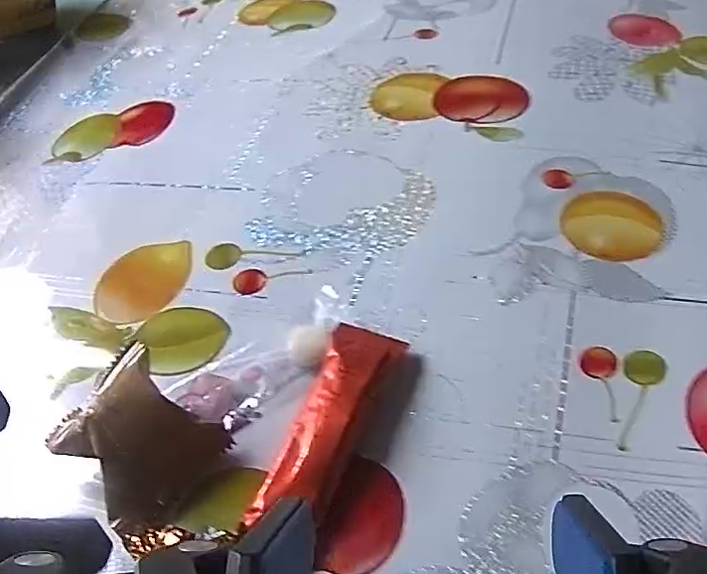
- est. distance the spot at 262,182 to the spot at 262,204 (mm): 20
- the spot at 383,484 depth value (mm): 279
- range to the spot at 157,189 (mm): 435
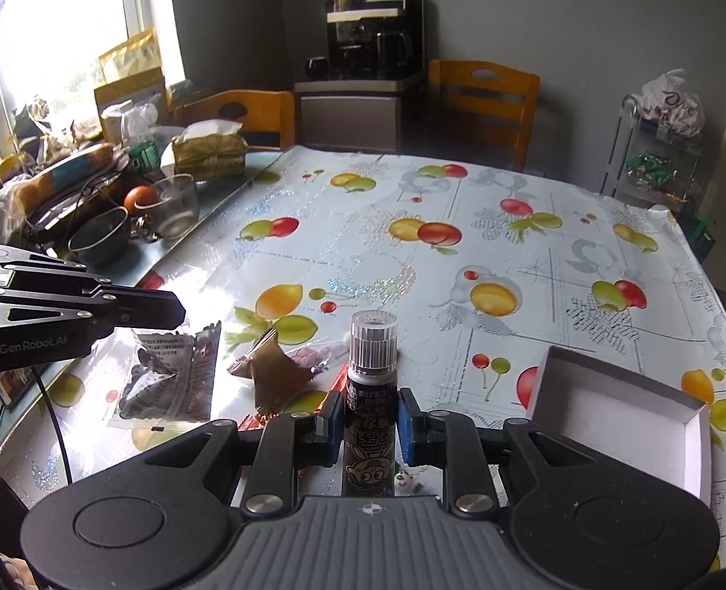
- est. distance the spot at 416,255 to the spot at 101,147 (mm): 729
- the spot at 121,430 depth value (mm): 281
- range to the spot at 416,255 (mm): 450
